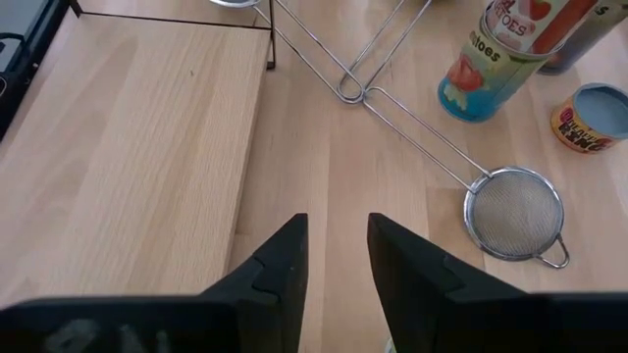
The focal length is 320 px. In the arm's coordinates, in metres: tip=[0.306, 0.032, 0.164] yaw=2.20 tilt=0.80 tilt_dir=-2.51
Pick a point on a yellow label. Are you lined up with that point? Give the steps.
Yellow label: at (567, 126)
Going straight down, the gripper lands at: (325, 287)
Error right in the image: about 0.247 m
Error up in the image: about 0.154 m
Image right, in the arm's axes = (cos(yaw), sin(yaw)) = (cos(2.20), sin(2.20)) = (-0.589, 0.808)
Image up, in the arm's axes = (-sin(yaw), cos(yaw)) = (-0.808, -0.589)
Move = error right * image right + error up * image up = 0.247 * (-0.589, 0.808) + 0.154 * (-0.808, -0.589) = (-0.270, 0.109) m
Target = tip + move = (0.306, 0.032) + (-0.270, 0.109) = (0.036, 0.141) m
Distance to move = sqrt((-0.270)^2 + 0.109^2) = 0.291 m
Lined up (within 0.02 m)? 0.291 >= 0.02, so no
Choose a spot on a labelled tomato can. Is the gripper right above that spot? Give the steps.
Labelled tomato can: at (491, 68)
Going straight down, the gripper lands at: (325, 287)
Error right in the image: about 0.144 m
Error up in the image: about 0.174 m
Image right, in the arm's axes = (cos(yaw), sin(yaw)) = (cos(2.20), sin(2.20)) = (-0.589, 0.808)
Image up, in the arm's axes = (-sin(yaw), cos(yaw)) = (-0.808, -0.589)
Move = error right * image right + error up * image up = 0.144 * (-0.589, 0.808) + 0.174 * (-0.808, -0.589) = (-0.225, 0.014) m
Target = tip + move = (0.306, 0.032) + (-0.225, 0.014) = (0.081, 0.046) m
Distance to move = sqrt((-0.225)^2 + 0.014^2) = 0.225 m
Lined up (within 0.02 m)? 0.225 >= 0.02, so no
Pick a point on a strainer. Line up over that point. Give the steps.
Strainer: at (515, 212)
Going straight down, the gripper lands at: (325, 287)
Error right in the image: about 0.163 m
Error up in the image: about 0.059 m
Image right, in the arm's axes = (cos(yaw), sin(yaw)) = (cos(2.20), sin(2.20)) = (-0.589, 0.808)
Image up, in the arm's axes = (-sin(yaw), cos(yaw)) = (-0.808, -0.589)
Move = error right * image right + error up * image up = 0.163 * (-0.589, 0.808) + 0.059 * (-0.808, -0.589) = (-0.144, 0.097) m
Target = tip + move = (0.306, 0.032) + (-0.144, 0.097) = (0.162, 0.129) m
Distance to move = sqrt((-0.144)^2 + 0.097^2) = 0.174 m
Lined up already (within 0.02 m)? 0.174 >= 0.02, so no
